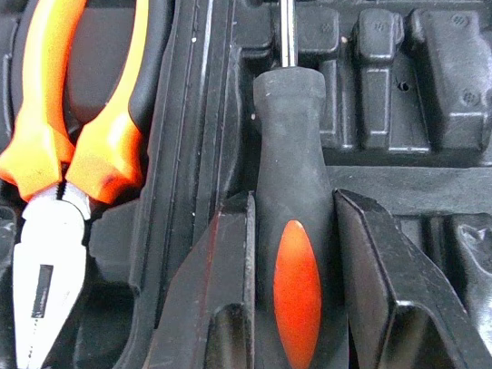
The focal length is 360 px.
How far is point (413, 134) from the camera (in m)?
0.116
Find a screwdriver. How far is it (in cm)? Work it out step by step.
Pixel: (289, 237)
Edge pixels: (259, 172), (326, 171)
Span in the image = √((326 - 259)² + (172 - 171)²) = 67 px
Real span ≈ 1.6 cm
Depth = focal length · real span / span in the image = 360 · 1.6 / 67 = 8.6 cm
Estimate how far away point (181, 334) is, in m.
0.053
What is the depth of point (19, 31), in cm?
12.3
